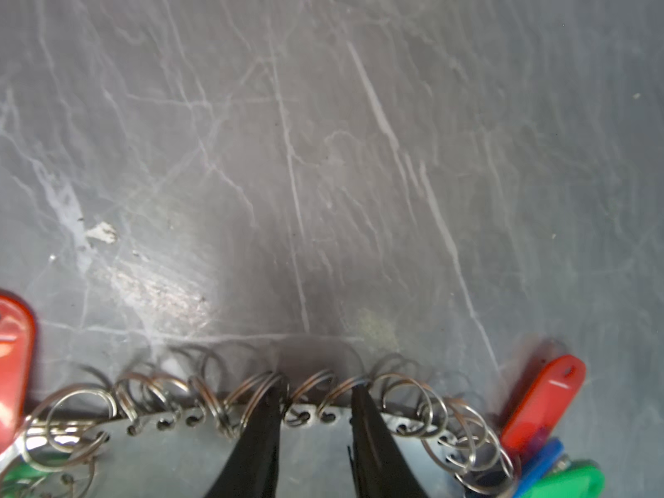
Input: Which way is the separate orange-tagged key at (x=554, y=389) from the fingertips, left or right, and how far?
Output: Roughly 9.6 cm right.
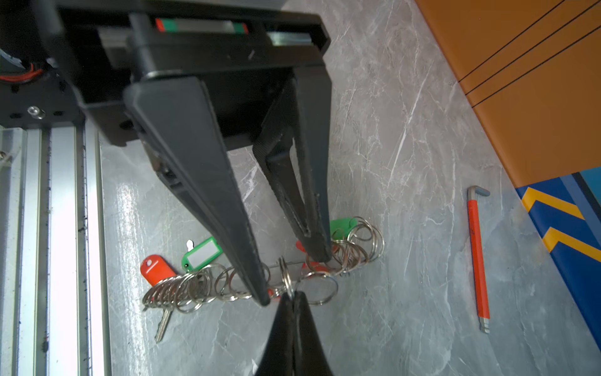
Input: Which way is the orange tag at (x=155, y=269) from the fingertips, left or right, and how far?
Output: Roughly 14.0 cm left.
